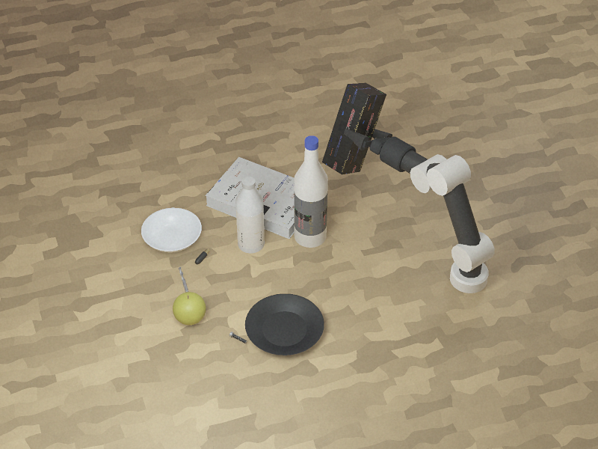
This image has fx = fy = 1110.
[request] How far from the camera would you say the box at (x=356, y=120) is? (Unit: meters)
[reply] about 2.59 m
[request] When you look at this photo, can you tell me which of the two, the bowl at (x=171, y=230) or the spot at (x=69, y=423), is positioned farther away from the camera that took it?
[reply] the bowl at (x=171, y=230)
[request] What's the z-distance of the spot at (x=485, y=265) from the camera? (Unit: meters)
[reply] about 2.53 m
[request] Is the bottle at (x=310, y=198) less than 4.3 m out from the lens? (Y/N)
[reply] Y
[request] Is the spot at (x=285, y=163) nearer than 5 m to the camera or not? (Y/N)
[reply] Y
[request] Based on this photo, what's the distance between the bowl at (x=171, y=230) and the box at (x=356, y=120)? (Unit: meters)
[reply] about 0.51 m
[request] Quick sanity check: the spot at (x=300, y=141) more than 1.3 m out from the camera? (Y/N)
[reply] Y
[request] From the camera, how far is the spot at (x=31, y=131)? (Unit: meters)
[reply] about 2.90 m
